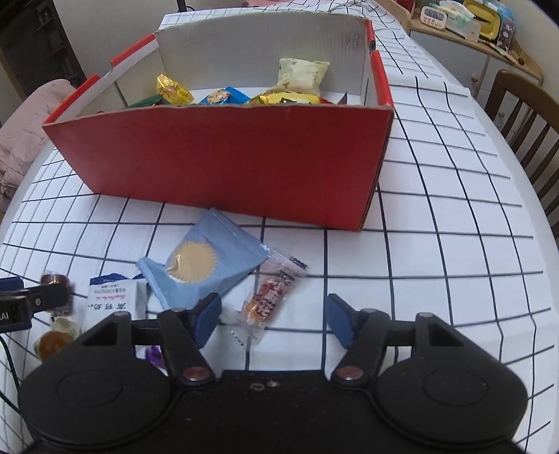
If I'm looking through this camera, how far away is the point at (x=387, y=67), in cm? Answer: Estimated at 33.3 cm.
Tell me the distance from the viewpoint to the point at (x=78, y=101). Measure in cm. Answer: I'd say 18.0 cm.
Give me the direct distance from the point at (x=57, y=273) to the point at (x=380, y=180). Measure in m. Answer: Straight line: 0.332 m.
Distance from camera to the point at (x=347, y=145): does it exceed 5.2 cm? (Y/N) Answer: Y.
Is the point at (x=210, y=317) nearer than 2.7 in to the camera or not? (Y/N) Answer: N.
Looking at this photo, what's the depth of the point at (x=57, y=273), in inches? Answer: The depth is 7.8 in.
